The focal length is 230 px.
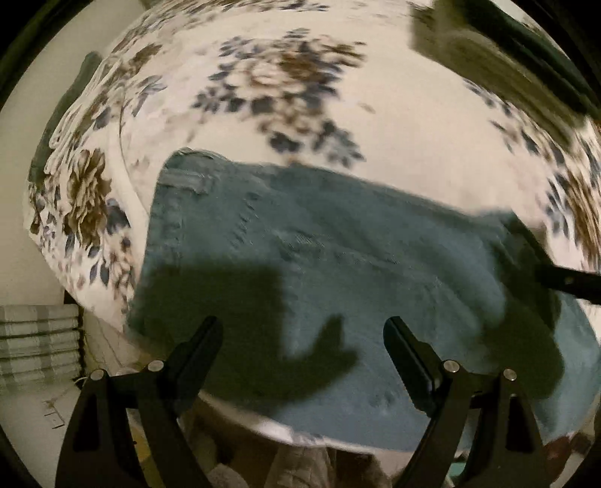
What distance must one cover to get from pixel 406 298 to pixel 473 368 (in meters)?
0.08

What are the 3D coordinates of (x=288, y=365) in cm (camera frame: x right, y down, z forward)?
(-0.9, 6.9, 12.8)

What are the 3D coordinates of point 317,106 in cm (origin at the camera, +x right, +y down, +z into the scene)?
(1.2, -12.3, 16.3)

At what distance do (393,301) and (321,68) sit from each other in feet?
0.72

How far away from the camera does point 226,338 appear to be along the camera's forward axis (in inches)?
5.26

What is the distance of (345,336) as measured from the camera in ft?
0.41

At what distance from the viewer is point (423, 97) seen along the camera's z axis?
157 millimetres

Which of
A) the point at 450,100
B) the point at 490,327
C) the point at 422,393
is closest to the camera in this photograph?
the point at 422,393

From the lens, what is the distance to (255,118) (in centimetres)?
16.6

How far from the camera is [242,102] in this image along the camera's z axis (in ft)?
0.55

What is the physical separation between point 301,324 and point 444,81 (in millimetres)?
272

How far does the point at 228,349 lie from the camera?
133 millimetres

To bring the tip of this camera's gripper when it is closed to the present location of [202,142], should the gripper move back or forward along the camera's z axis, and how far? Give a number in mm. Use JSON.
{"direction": "forward", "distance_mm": 33}

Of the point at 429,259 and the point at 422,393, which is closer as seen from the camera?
the point at 422,393

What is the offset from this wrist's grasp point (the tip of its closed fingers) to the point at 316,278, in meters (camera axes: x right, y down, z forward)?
(0.008, -0.020, 0.003)

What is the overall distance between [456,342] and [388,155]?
14.1 cm

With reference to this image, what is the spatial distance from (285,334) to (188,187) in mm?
121

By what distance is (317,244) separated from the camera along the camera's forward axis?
0.443ft

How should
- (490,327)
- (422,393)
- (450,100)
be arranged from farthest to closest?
(450,100) → (490,327) → (422,393)

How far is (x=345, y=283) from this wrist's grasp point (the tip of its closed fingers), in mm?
30

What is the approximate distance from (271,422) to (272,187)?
165mm

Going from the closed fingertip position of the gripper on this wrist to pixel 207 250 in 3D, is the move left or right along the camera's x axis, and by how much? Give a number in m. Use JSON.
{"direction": "left", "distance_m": 0.061}

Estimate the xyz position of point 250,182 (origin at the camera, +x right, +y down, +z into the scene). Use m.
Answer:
(-0.034, -0.045, 0.139)

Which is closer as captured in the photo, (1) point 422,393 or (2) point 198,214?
(1) point 422,393

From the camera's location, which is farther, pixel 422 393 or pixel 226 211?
pixel 226 211

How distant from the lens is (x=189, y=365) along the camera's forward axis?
0.228 feet

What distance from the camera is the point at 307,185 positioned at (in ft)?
0.45
